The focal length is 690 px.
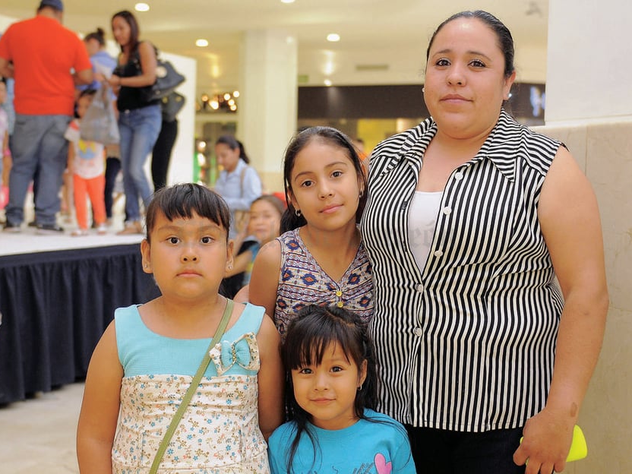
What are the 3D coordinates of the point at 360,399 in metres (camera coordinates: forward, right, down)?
(1.52, 0.10, 0.36)

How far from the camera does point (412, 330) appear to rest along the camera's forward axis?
142 cm

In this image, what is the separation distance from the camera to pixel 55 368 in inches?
154

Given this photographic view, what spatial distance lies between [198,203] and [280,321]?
36 cm

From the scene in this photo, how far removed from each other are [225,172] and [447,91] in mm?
3991

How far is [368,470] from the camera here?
4.70 feet

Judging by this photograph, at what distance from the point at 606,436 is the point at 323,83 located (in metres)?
14.2

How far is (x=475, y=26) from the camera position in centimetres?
140

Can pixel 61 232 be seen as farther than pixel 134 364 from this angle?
Yes

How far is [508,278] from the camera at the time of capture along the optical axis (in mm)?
1362

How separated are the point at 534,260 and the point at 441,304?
0.66 feet

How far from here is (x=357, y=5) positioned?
10.8 meters

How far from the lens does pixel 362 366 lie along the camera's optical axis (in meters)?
1.51

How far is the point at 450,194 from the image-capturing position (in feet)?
4.54

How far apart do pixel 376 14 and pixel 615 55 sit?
985 cm

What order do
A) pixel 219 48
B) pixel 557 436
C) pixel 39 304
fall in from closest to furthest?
pixel 557 436 < pixel 39 304 < pixel 219 48

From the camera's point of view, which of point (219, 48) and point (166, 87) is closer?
point (166, 87)

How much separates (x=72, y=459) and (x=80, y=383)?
3.98 feet

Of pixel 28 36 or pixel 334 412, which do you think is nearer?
pixel 334 412

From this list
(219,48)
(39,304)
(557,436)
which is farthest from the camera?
(219,48)

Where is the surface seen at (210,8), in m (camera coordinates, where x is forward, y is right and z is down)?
(10.90, -1.67, -3.59)

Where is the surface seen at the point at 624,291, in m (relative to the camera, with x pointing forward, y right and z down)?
(1.75, 0.78, 0.14)

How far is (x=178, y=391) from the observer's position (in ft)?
4.51
